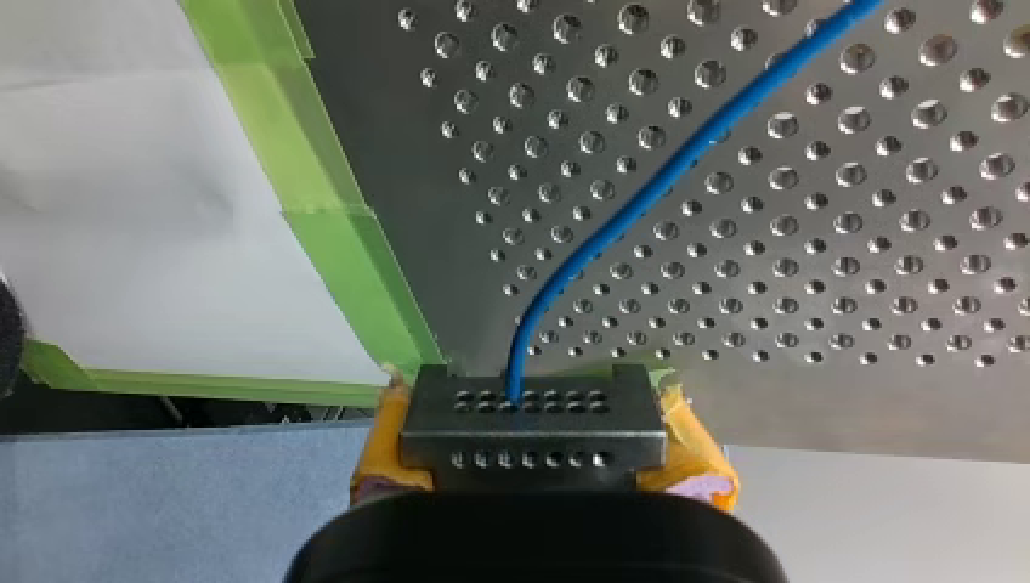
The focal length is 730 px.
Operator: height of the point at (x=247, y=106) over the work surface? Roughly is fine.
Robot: It's 0mm up.
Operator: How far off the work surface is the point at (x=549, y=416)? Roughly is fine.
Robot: It's 147mm up.
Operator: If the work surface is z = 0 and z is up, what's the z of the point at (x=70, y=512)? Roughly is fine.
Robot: Its height is 64mm.
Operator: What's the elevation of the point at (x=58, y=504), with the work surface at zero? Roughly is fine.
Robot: Its height is 63mm.
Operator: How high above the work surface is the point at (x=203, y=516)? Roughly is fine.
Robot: It's 48mm up.
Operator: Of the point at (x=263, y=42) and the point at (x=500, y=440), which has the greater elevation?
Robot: The point at (x=500, y=440) is higher.
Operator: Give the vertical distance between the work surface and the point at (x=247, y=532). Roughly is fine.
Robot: It's 48mm up.
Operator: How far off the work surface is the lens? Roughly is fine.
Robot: It's 208mm up.
